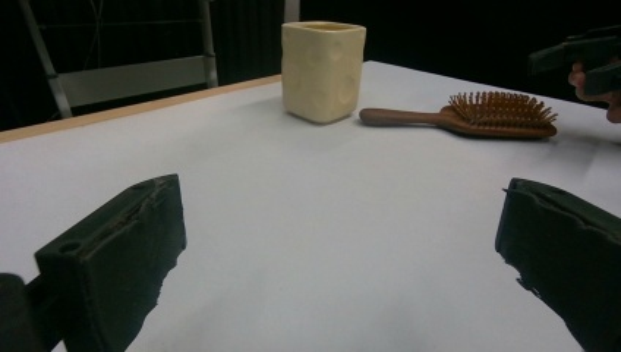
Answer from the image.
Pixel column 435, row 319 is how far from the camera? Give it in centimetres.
around 17.4 centimetres
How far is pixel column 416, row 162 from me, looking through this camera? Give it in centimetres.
around 32.9 centimetres
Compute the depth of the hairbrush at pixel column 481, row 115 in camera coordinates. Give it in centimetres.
around 38.3 centimetres
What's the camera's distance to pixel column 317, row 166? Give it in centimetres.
around 31.2 centimetres
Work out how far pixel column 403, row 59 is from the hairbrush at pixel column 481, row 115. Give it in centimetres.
around 97.7 centimetres
